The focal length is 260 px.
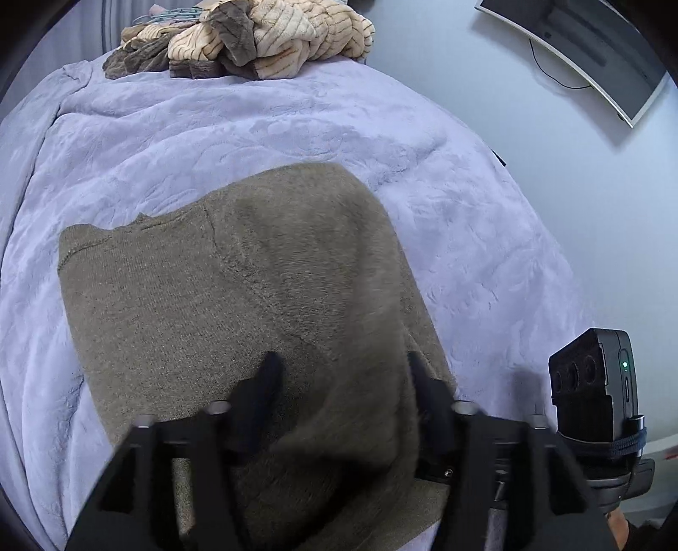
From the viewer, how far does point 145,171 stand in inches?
6.60

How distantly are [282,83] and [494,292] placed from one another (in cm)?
39.3

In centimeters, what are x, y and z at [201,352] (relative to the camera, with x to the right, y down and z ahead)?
(-7.2, 3.3, 12.1)

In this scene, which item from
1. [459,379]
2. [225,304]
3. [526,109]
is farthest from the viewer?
[526,109]

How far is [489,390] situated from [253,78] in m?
0.50

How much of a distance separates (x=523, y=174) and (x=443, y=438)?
45.16 inches

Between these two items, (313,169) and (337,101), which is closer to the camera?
(313,169)

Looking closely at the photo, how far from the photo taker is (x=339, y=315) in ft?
0.49

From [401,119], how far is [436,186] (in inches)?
4.52

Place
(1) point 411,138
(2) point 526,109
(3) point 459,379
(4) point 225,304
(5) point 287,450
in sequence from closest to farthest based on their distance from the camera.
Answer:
(5) point 287,450
(4) point 225,304
(3) point 459,379
(1) point 411,138
(2) point 526,109

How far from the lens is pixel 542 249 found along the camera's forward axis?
0.23m

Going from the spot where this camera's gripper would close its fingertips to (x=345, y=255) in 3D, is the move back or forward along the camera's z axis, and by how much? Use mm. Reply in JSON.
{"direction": "forward", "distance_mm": 36}

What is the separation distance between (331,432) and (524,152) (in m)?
1.16

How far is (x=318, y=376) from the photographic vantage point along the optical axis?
136 mm

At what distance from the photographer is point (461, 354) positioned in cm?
18.8

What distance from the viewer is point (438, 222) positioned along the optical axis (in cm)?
22.6

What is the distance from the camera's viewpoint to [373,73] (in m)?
0.38

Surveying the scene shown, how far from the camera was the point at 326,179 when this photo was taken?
0.640ft

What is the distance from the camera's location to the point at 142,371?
0.348 ft

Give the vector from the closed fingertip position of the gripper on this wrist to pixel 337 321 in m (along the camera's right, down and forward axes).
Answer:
(-0.001, -0.016, 0.017)

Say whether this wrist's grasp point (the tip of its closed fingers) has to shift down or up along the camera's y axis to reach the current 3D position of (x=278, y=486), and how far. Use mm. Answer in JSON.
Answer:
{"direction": "down", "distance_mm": 55}

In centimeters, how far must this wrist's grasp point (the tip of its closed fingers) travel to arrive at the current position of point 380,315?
3.1

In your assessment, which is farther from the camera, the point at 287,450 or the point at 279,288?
the point at 279,288

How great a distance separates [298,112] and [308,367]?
0.28 meters

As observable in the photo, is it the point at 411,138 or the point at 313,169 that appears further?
the point at 411,138

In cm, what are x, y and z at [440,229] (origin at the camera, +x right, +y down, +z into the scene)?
(9.2, -5.5, 22.4)

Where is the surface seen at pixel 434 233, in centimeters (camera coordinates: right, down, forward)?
(8.5, -5.0, 22.1)
